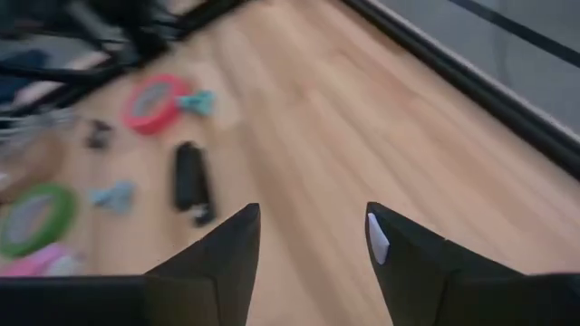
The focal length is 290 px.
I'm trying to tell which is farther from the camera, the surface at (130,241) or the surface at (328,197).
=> the surface at (130,241)
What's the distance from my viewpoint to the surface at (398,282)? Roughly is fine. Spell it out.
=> eighty-two millimetres
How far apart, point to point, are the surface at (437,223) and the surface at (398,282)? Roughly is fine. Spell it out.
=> two hundred forty-one millimetres
